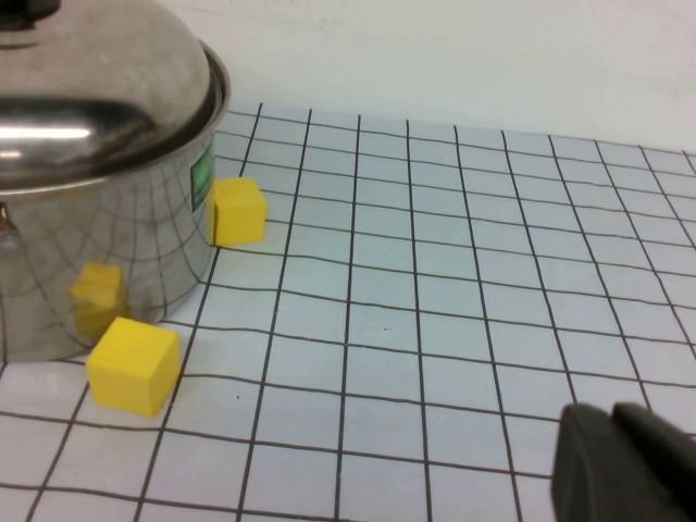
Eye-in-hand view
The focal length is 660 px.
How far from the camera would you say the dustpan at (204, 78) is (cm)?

The camera can't see the dustpan from here.

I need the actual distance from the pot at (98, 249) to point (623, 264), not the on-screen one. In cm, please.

distance from the pot at (98, 249) to point (623, 264) is roughly 43.3 centimetres

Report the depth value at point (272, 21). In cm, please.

The estimated depth of point (272, 21) from the camera is 65.1 centimetres.

